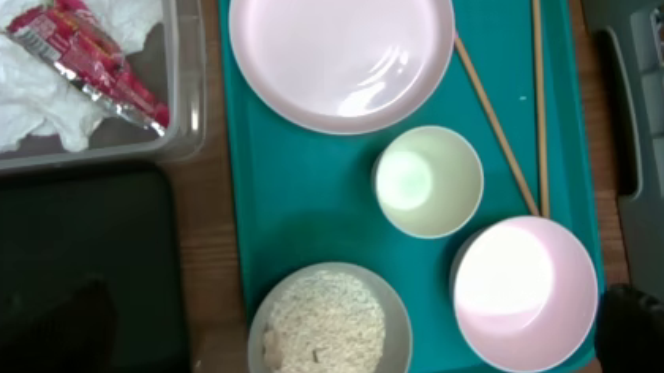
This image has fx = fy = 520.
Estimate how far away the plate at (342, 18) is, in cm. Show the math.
True size ≈ 18.4 cm
Opposite edges: (230, 23), (452, 23)
Size in the image = 452 - 230 = 222 px
Distance = focal length × true size / size in the image = 520 × 18.4 / 222 = 43.1 cm
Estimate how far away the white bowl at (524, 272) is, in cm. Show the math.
True size ≈ 11.8 cm
Opposite edges: (509, 220), (542, 370)
Size in the image = √((542 - 509)² + (370 - 220)²) = 154 px
Distance = focal length × true size / size in the image = 520 × 11.8 / 154 = 39.8 cm
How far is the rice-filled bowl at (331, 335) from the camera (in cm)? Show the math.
True size ≈ 12.1 cm
Opposite edges: (250, 333), (411, 333)
Size in the image = 411 - 250 = 161 px
Distance = focal length × true size / size in the image = 520 × 12.1 / 161 = 39.1 cm
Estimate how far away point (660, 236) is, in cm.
42.3
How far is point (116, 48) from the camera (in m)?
0.38
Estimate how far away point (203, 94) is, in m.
0.42
